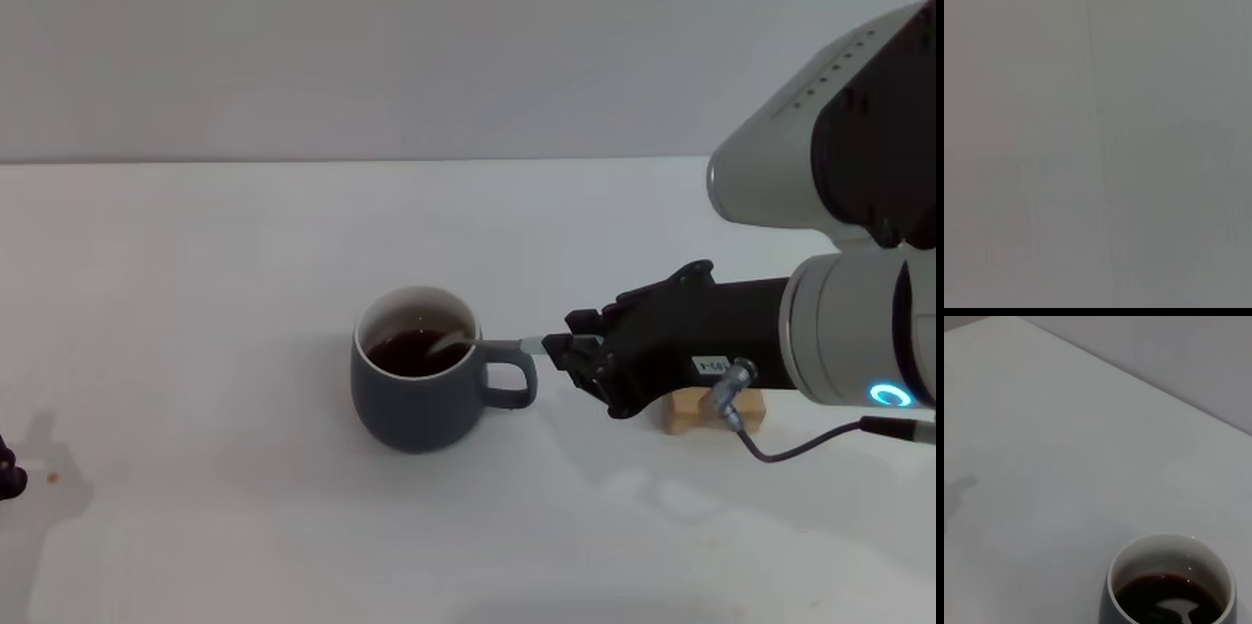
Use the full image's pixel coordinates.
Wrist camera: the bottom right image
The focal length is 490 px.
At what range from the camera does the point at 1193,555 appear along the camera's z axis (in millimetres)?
338

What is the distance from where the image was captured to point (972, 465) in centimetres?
51.8

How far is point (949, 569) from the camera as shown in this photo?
1.386 ft

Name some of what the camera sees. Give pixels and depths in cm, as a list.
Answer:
- spoon bowl (1178,605): 34.6 cm

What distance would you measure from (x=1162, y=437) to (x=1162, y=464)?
4.5cm

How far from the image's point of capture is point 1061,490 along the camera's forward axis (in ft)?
1.60

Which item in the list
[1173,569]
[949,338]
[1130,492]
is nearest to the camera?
[1173,569]

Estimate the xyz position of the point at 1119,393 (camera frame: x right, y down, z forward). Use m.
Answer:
(0.027, -0.096, 0.609)

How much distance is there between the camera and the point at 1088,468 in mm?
509

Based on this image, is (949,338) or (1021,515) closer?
(1021,515)

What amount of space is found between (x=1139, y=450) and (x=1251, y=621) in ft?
0.71

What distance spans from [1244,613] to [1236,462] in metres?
0.17

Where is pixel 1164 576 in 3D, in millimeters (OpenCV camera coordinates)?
(47, 76, 352)

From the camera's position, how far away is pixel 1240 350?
19.32 inches

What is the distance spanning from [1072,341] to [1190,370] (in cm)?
21.5

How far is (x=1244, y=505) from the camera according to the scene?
1.530 feet

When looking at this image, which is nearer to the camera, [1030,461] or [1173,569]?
[1173,569]

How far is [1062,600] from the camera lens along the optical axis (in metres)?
0.40
